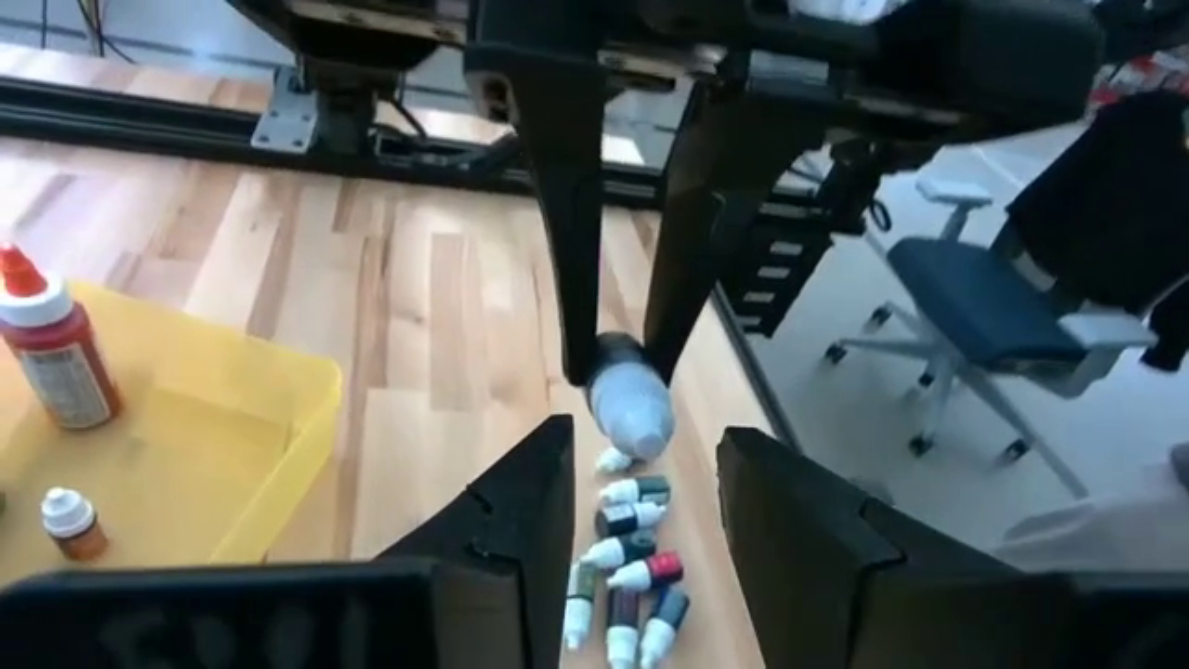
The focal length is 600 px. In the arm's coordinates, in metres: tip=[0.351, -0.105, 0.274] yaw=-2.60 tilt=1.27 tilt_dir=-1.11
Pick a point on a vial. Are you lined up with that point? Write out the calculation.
Vial: pixel (625, 398)
Spot straight below the gripper: below the image
Offset right in the image ≈ -0.003 m
Offset up in the image ≈ 0.020 m
Image right, in the arm's axes = (cos(yaw), sin(yaw)) = (cos(-2.60), sin(-2.60)) = (-0.857, -0.516)
Image up, in the arm's axes = (-sin(yaw), cos(yaw)) = (0.516, -0.857)
Move = offset right × image right + offset up × image up = -0.003 × (-0.857, -0.516) + 0.020 × (0.516, -0.857) = (0.013, -0.016) m
Goal = tip + move = (0.351, -0.105) + (0.013, -0.016) = (0.364, -0.121) m
Length of the move = √(0.013² + (-0.016)²) = 0.021 m
Lined up (within 0.02 m)? 0.021 ≥ 0.02, so no
